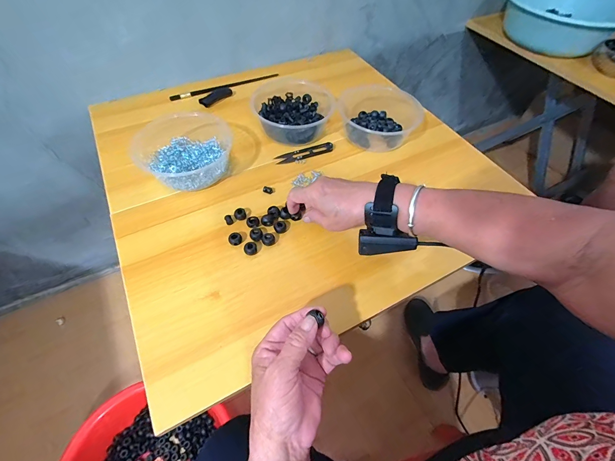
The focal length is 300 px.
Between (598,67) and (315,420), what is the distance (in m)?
0.851

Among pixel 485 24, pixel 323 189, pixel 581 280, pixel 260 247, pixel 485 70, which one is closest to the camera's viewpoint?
pixel 581 280

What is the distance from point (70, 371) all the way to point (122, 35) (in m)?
0.832

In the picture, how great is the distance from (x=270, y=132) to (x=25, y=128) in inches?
17.39

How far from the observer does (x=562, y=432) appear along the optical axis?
0.207 metres

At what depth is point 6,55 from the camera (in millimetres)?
459

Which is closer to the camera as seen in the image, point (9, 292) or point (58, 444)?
point (58, 444)

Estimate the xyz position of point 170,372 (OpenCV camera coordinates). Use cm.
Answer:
(-13.9, 14.4, 30.1)

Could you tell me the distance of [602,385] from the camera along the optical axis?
40.3 cm

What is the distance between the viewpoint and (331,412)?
69.9 centimetres

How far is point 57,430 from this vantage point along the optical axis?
0.709 metres

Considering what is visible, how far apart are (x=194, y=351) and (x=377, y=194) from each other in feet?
0.849

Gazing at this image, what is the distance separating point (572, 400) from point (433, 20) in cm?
83.8

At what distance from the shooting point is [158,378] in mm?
297

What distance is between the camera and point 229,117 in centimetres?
54.5

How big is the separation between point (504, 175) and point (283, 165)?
35.4 centimetres

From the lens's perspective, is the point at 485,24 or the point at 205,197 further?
the point at 485,24

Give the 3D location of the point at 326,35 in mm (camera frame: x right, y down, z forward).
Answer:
(41, -424, 646)

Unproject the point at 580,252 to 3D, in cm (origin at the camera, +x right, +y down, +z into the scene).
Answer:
(22.8, 1.8, 24.8)

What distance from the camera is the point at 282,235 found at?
41.0 centimetres

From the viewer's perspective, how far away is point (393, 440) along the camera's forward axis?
671 mm

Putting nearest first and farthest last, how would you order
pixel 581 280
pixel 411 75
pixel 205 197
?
1. pixel 581 280
2. pixel 205 197
3. pixel 411 75

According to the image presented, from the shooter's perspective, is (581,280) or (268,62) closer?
(581,280)
